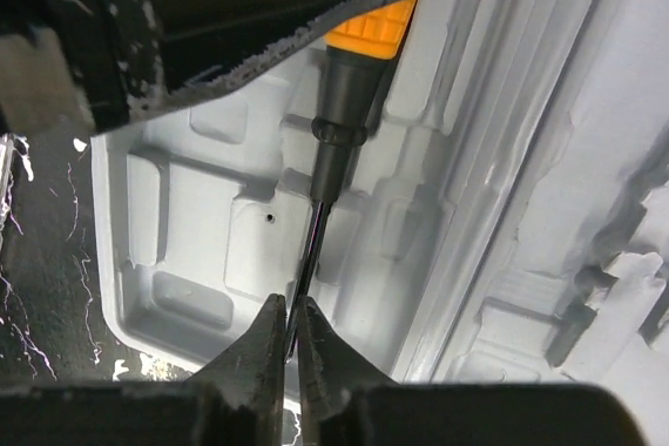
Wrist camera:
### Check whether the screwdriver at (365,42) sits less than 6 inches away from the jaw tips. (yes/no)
Yes.

